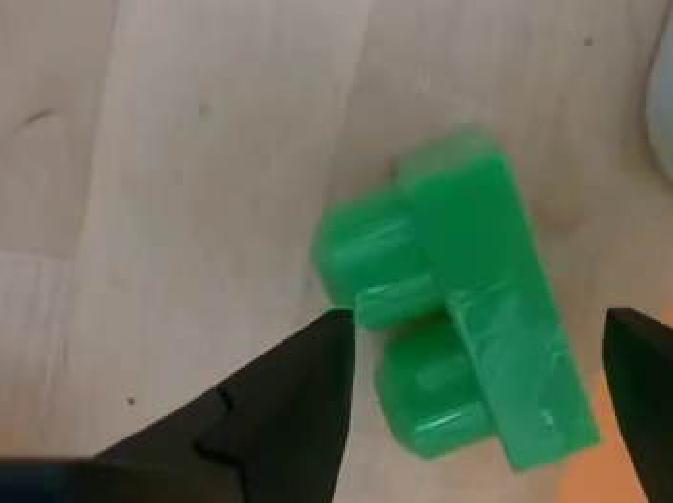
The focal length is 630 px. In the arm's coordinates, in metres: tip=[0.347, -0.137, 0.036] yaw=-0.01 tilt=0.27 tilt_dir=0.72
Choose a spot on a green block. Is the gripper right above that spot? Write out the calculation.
Green block: at (463, 311)
Going straight down, the gripper lands at: (469, 324)
Gap right in the picture: about -0.001 m
Gap up in the picture: about 0.003 m
Picture right, in the arm's axes = (cos(yaw), sin(yaw)) = (cos(-0.01), sin(-0.01)) = (1.000, -0.010)
Picture up, in the arm's axes = (-sin(yaw), cos(yaw)) = (0.010, 1.000)
Move = gap right * picture right + gap up * picture up = -0.001 * (1.000, -0.010) + 0.003 * (0.010, 1.000) = (-0.001, 0.003) m
Target = tip + move = (0.347, -0.137) + (-0.001, 0.003) = (0.346, -0.134) m
Length of the move = sqrt((-0.001)^2 + 0.003^2) = 0.003 m
Lined up (within 0.02 m)? 0.003 < 0.02, so yes
